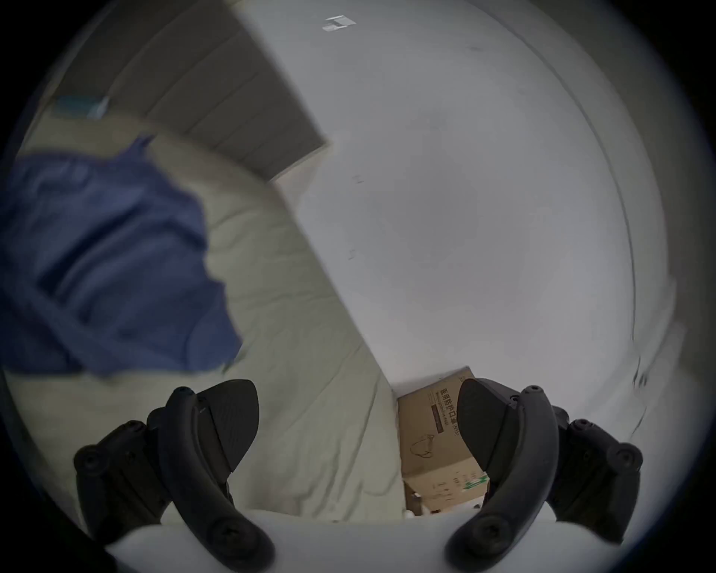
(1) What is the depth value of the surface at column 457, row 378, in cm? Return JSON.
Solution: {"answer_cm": 112.9}
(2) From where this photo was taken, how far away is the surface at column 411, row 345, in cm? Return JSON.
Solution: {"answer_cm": 114.7}
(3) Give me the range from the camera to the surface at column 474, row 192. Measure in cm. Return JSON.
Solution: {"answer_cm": 97.0}
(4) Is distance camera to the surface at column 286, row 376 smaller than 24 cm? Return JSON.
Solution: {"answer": false}
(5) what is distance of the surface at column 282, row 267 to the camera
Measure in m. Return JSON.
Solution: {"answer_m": 0.657}
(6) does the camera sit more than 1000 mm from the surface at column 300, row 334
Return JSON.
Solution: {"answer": false}
